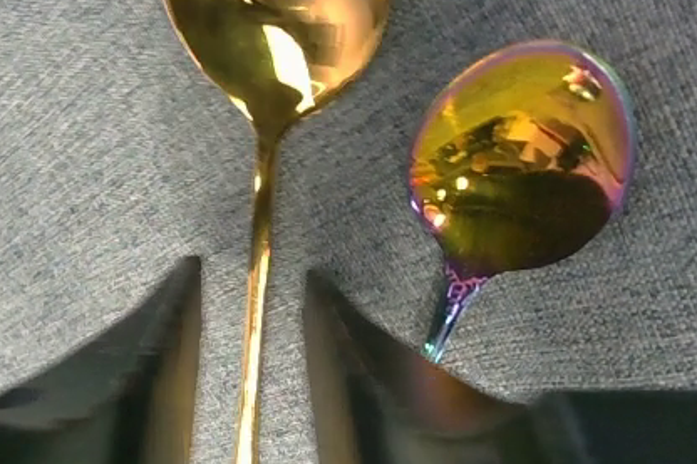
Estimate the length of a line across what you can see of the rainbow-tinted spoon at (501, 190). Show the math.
Actual size ≈ 3.2 cm
Opposite edges: (433, 104), (557, 260)
Size in the image = √((557 - 433)² + (260 - 104)²) = 199 px
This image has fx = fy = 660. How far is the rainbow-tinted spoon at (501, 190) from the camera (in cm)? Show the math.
Distance = focal length · actual size / size in the image = 660 · 3.2 / 199 = 10.6 cm
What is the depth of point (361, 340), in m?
0.098
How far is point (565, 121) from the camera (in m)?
0.095
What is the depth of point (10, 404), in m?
0.072
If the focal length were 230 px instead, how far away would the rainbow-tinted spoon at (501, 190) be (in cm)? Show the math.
Distance = focal length · actual size / size in the image = 230 · 3.2 / 199 = 3.7 cm
